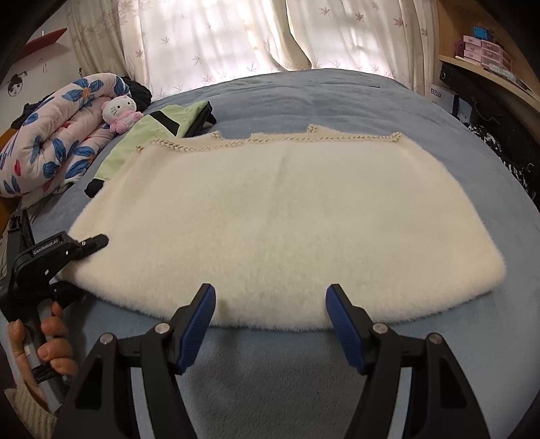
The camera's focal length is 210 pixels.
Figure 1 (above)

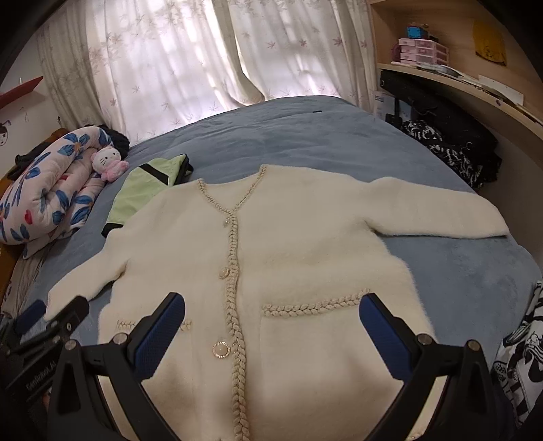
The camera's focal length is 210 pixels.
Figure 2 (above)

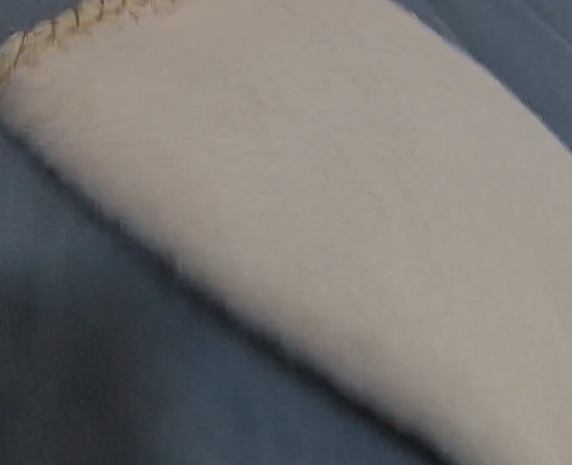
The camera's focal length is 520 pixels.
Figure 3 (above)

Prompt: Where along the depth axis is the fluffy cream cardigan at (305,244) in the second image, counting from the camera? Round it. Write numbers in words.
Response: Thirty-four centimetres

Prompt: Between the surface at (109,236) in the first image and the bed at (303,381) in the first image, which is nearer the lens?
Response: The bed at (303,381) in the first image

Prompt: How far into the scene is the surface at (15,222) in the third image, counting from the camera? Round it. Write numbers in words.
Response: Eleven centimetres

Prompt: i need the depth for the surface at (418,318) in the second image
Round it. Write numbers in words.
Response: Twenty centimetres

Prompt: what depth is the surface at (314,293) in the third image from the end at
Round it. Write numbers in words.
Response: Thirteen centimetres

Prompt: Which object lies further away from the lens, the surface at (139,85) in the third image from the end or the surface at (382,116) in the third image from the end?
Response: The surface at (139,85) in the third image from the end

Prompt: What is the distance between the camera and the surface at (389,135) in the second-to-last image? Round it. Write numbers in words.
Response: Fifty-nine centimetres

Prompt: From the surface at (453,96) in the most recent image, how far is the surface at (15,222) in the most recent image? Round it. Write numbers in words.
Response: Fifteen centimetres

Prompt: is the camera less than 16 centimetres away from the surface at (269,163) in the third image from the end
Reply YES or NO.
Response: NO

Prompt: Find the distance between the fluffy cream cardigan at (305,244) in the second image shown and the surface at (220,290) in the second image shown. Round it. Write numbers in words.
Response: Fifteen centimetres

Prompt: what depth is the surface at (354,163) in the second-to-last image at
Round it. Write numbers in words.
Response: Fifty centimetres

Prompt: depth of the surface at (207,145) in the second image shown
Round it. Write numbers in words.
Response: Seventy-four centimetres

